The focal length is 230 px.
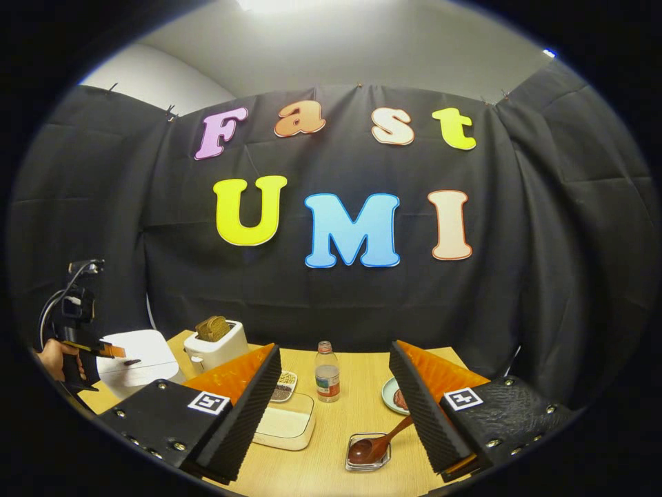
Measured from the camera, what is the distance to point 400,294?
77.0 cm

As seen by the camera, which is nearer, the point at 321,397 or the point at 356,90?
the point at 321,397

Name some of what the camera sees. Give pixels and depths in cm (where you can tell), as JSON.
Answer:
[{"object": "rice cooker", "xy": [141, 348]}, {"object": "wooden table", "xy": [345, 407], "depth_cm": 41.7}, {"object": "clear chopstick holder", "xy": [354, 466]}]

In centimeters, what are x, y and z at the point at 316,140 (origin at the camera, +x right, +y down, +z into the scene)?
(-6.1, -50.0, 80.7)

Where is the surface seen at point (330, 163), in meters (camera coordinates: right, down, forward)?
(-0.002, -0.373, 0.800)

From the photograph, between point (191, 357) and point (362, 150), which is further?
point (362, 150)

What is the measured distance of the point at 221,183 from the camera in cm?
81.8

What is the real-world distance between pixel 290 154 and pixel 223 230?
1.438 feet

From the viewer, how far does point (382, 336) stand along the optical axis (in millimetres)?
774

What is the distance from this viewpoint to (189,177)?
0.819 metres

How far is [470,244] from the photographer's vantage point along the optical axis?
74.6 centimetres

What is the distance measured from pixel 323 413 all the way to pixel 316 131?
3.573 ft

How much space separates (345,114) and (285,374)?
1.136 metres

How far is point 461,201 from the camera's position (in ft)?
2.474

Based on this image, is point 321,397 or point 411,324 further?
point 411,324

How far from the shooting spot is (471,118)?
77.3cm

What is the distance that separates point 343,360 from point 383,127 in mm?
1035

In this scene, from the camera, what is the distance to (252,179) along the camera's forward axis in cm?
81.5
